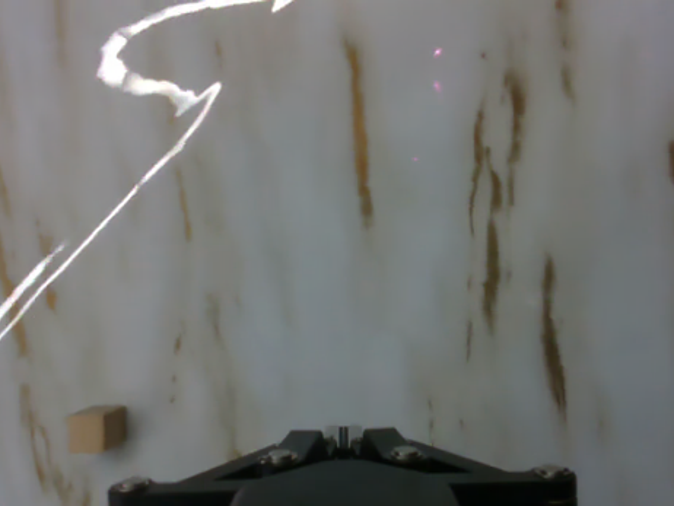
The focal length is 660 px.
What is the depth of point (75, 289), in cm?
34.7
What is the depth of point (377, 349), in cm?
31.3
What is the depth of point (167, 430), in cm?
33.5
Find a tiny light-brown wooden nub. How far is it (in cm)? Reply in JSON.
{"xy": [95, 423], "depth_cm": 32.1}
